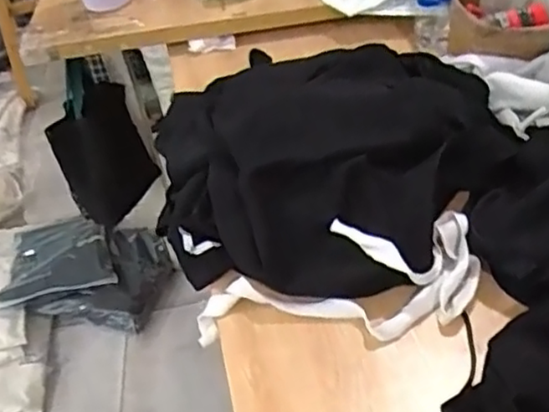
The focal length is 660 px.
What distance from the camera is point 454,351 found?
59.9cm

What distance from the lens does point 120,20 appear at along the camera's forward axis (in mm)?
1065

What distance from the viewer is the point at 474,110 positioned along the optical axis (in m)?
0.69

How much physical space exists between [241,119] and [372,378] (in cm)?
31.9

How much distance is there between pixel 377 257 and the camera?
624 millimetres

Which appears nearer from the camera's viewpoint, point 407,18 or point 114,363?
point 407,18

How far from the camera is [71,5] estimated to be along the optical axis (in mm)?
1116

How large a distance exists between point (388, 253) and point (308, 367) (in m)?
0.13

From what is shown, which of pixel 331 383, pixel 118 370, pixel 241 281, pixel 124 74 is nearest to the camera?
pixel 331 383

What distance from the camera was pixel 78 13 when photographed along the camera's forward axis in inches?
43.43

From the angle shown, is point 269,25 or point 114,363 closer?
point 269,25

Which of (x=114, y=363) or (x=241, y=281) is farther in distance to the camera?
(x=114, y=363)

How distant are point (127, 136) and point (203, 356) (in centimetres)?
49.8

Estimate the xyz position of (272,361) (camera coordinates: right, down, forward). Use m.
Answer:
(-0.001, 0.144, 0.616)

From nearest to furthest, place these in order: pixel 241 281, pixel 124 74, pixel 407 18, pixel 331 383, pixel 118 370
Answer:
pixel 331 383 → pixel 241 281 → pixel 407 18 → pixel 124 74 → pixel 118 370

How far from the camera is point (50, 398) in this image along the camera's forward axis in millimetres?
1466

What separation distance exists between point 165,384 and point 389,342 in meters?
0.93

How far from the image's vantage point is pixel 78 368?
1506 mm

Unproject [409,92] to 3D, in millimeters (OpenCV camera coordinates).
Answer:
(145, -122, 700)

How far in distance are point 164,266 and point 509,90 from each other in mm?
1089

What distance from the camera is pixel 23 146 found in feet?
6.67

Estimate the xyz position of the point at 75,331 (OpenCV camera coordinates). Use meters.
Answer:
(-0.453, 0.287, 1.560)

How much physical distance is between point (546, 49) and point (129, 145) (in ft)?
2.73
